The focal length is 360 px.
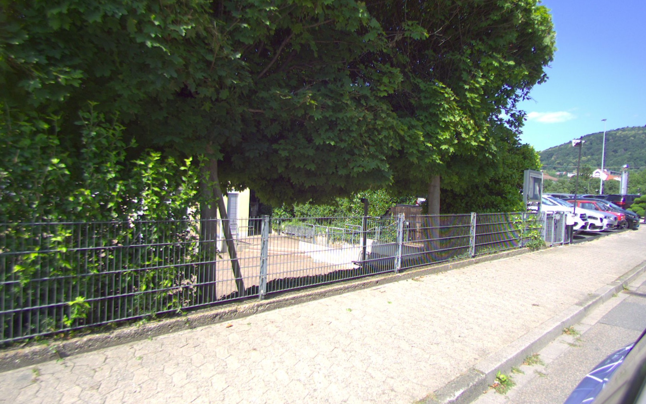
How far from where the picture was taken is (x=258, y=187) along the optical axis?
5940mm

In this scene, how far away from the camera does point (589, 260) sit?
8.68m

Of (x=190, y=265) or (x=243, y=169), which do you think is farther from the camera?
(x=190, y=265)

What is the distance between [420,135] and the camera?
613 cm

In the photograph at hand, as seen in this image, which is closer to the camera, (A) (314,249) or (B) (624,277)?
(B) (624,277)

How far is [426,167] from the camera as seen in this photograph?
7179 mm

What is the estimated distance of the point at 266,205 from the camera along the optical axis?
6733mm

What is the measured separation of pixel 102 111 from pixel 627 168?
48254 millimetres

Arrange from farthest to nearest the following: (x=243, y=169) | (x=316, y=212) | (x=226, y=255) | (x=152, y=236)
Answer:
(x=316, y=212) → (x=226, y=255) → (x=243, y=169) → (x=152, y=236)

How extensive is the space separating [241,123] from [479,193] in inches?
288

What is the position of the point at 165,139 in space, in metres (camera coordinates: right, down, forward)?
(-1.62, -0.62, 3.64)

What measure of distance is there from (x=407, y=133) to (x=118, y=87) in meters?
4.10

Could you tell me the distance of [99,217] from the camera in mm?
3316

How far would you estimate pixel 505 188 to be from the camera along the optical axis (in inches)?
369

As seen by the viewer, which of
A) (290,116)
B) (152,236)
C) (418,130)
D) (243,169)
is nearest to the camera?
(152,236)

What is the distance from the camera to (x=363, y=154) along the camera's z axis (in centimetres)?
516

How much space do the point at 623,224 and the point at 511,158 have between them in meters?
14.6

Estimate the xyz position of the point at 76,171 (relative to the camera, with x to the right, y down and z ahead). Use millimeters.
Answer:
(-2070, -242, 2941)

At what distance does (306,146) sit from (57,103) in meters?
2.94

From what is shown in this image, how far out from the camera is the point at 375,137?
5239mm

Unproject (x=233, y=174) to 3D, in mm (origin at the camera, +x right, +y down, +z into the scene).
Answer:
(-1257, -365, 5021)

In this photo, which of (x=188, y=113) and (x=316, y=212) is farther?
(x=316, y=212)

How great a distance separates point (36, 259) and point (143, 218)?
82cm
